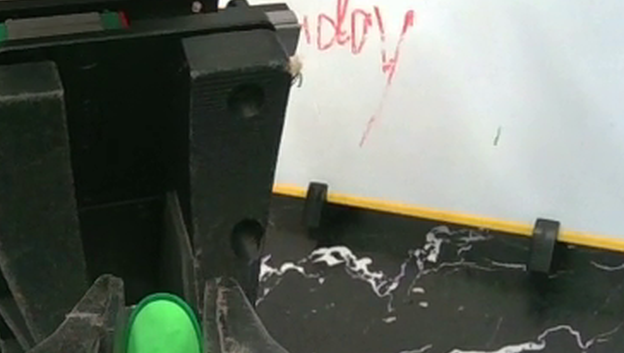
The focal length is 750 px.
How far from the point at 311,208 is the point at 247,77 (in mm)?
371

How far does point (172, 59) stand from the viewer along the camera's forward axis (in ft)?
0.500

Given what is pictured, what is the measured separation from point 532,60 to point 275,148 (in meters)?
0.335

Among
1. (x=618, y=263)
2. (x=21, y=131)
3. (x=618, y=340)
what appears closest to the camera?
(x=21, y=131)

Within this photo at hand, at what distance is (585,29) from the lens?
44.6 cm

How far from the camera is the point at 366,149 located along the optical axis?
20.15 inches

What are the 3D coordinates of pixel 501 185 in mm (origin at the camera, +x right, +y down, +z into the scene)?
(113, 6, 472)

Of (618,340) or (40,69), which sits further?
(618,340)

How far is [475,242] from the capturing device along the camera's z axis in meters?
0.510

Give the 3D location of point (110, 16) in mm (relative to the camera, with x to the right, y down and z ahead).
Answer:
(-41, -33, 149)

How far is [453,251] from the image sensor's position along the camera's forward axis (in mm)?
509

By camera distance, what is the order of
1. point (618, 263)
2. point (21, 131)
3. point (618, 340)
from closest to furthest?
1. point (21, 131)
2. point (618, 340)
3. point (618, 263)

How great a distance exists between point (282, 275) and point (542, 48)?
0.219 meters

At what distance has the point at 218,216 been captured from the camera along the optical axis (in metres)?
0.161

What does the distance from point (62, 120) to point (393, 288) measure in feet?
1.256

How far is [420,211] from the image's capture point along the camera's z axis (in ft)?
1.630

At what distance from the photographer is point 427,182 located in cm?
49.4

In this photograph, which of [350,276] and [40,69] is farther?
[350,276]

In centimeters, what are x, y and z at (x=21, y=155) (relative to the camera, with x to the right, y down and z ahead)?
(-5.6, -0.4, 13.7)

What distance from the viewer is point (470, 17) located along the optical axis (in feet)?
1.558

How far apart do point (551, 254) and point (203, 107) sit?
346 mm

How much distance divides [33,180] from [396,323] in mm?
364

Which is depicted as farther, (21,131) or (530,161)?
(530,161)
